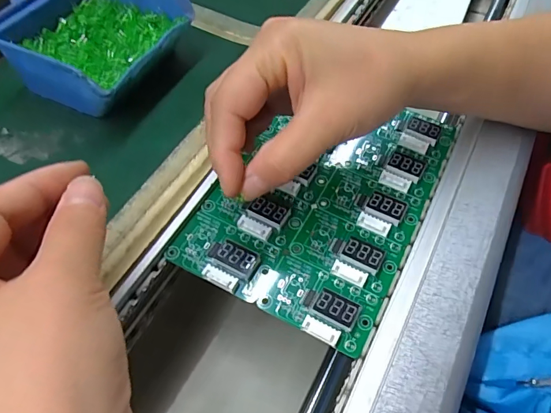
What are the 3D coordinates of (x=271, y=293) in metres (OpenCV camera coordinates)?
(-0.002, 0.049, 0.235)

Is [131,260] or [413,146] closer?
[131,260]

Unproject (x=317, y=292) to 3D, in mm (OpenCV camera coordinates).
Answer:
(24, 48, 234)

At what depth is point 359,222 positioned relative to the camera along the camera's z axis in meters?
0.26

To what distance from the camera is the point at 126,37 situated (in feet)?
1.01

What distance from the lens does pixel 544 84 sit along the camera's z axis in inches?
9.73

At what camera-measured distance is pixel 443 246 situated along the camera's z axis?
0.23 metres

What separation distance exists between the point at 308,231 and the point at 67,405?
0.16 meters

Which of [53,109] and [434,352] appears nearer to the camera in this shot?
[434,352]

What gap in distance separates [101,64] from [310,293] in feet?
0.69

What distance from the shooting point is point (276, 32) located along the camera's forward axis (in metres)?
0.19

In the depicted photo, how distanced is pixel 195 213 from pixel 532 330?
31.6 centimetres

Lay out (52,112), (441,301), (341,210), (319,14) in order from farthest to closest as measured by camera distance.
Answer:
(319,14)
(52,112)
(341,210)
(441,301)

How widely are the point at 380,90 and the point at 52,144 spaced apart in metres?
0.21

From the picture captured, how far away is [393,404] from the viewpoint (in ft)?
0.63

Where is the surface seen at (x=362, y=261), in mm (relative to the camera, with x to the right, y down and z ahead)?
(50, 32, 236)

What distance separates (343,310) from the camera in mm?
221

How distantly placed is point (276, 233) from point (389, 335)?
0.09 meters

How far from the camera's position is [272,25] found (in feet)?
0.64

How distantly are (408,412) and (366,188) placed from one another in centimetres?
13.5

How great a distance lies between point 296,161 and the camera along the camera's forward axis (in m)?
0.20

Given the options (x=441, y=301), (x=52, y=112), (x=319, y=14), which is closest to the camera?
(x=441, y=301)

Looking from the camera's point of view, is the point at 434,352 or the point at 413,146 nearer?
the point at 434,352
